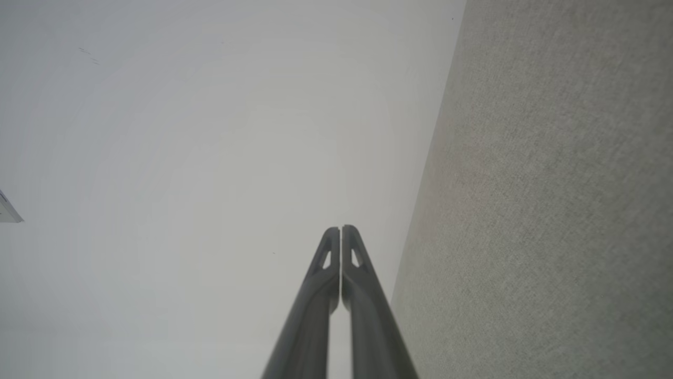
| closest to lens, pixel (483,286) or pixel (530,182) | pixel (530,182) |
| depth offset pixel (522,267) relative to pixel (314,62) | -27.8 cm |
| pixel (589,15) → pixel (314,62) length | 39.2 cm |
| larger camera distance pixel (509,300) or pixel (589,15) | pixel (509,300) |
